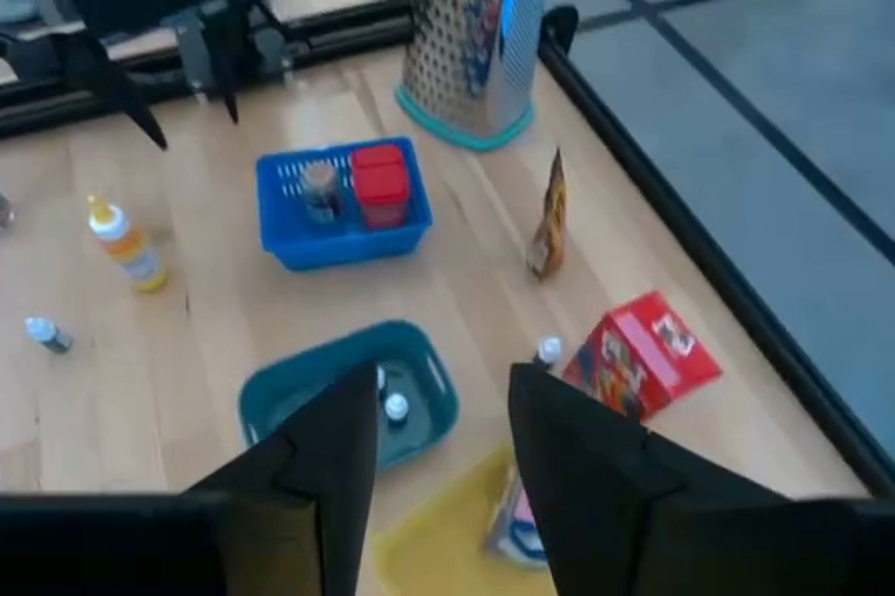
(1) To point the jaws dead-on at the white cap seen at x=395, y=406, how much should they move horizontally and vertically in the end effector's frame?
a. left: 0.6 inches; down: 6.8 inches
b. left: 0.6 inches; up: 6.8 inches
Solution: a. left: 0.6 inches; down: 6.8 inches
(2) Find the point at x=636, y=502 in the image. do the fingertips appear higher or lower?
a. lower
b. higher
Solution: b. higher
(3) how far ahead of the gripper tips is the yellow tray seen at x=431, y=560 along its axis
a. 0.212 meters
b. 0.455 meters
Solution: a. 0.212 meters
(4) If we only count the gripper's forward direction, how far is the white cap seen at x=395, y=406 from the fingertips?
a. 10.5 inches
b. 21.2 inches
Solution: a. 10.5 inches
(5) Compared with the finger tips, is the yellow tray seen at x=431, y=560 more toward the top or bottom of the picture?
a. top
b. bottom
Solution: b. bottom
